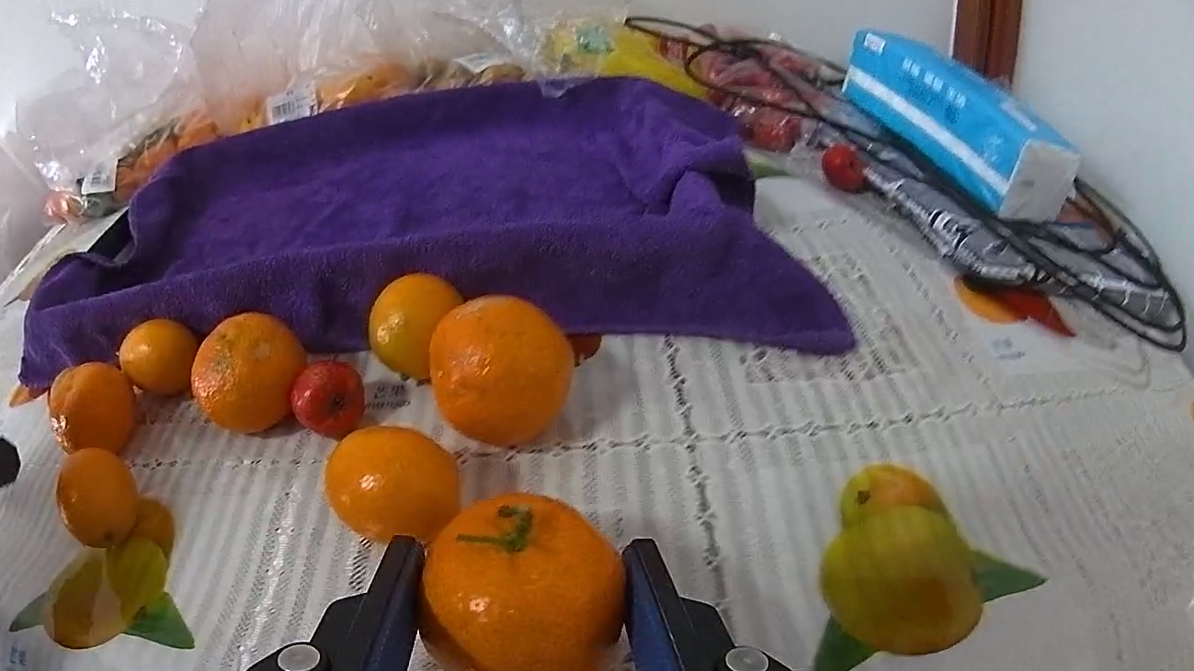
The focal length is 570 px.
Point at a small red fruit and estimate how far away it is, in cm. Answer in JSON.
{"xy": [325, 394], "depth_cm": 17.0}
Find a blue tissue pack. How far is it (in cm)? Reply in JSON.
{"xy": [907, 87], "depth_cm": 24.9}
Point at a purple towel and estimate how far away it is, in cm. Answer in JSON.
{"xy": [611, 257], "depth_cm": 18.2}
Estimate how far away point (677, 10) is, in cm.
41.4
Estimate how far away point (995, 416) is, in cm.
15.1
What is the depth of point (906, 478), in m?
0.144
